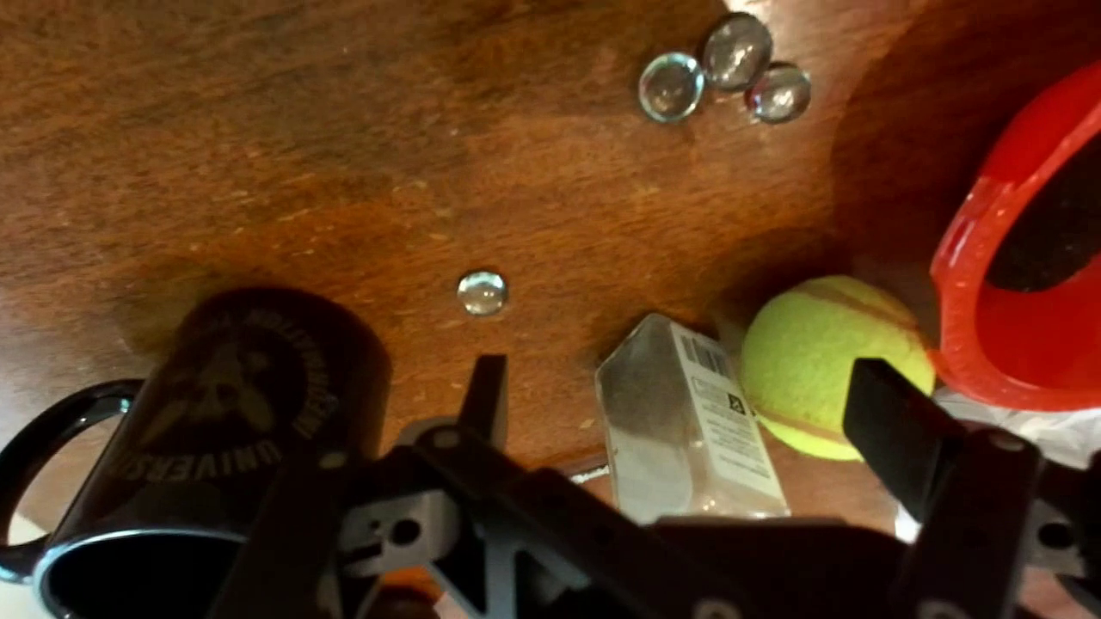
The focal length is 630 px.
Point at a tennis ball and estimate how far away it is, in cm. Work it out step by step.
Position in the image: (817, 364)
Opposite edges: (765, 427), (899, 302)
Apparent size = sqrt((899 - 765)**2 + (427 - 302)**2) = 183 px
Real size ~ 6.1 cm
Depth = focal length * real size / apparent size = 630 * 6.1 / 183 = 21.0 cm
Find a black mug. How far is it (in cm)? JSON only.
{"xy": [249, 404], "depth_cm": 18.3}
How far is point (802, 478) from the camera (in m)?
0.328
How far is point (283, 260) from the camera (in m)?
0.220
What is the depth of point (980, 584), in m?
0.073
